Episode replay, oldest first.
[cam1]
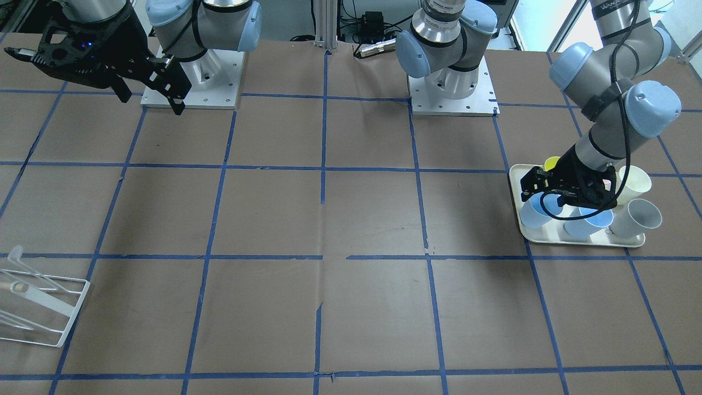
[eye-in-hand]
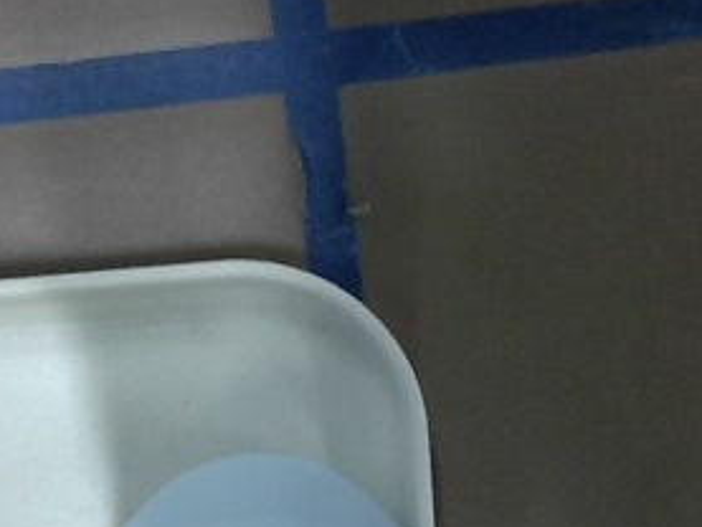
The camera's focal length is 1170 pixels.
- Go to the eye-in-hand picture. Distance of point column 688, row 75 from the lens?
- 0.221 m
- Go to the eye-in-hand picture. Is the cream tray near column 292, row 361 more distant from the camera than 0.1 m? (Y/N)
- Y
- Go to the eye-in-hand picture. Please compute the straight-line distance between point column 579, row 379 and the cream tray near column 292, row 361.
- 0.056 m
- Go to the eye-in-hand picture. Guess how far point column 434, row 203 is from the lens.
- 0.220 m
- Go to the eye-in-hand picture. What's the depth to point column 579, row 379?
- 0.226 m
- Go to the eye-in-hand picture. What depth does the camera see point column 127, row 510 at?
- 0.220 m
